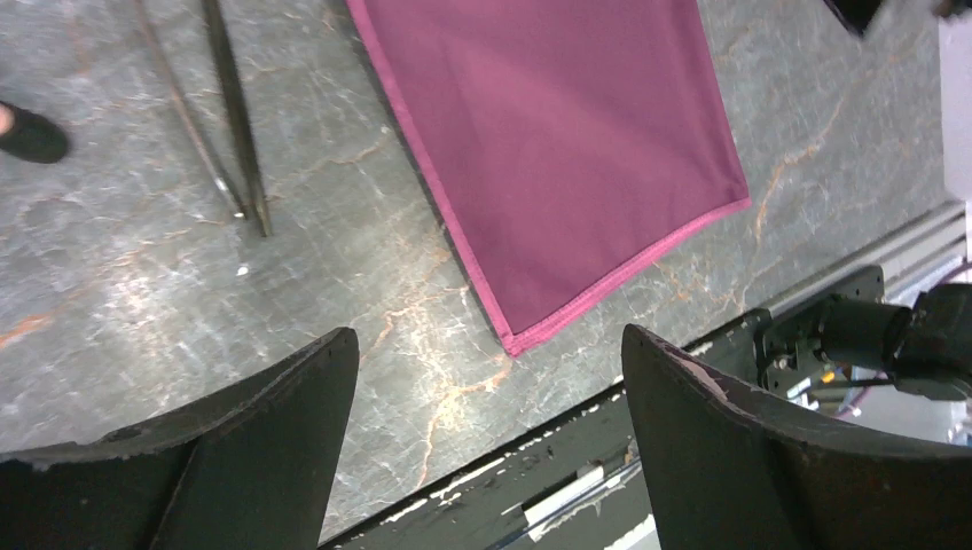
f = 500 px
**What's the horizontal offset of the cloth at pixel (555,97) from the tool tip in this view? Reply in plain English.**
I'd say 4.4 centimeters to the right.

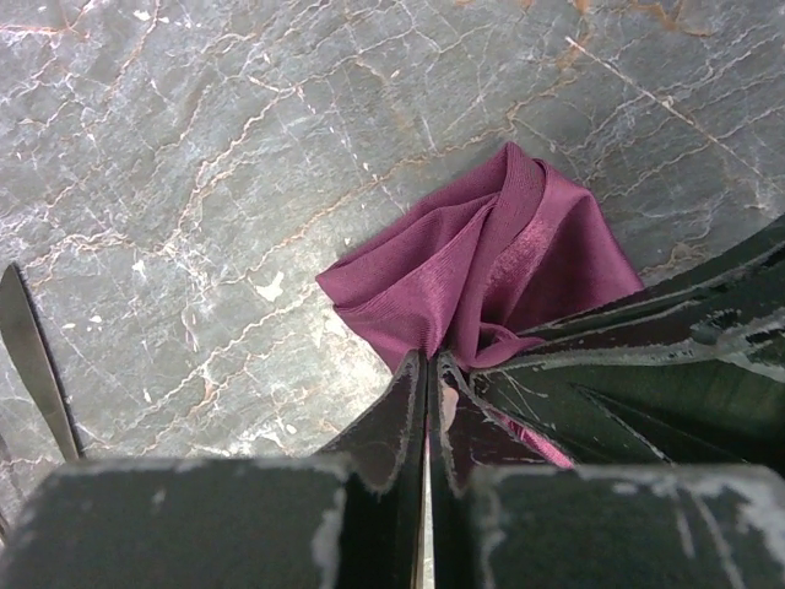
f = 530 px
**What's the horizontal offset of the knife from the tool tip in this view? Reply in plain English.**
I'd say 14.5 centimeters to the left.

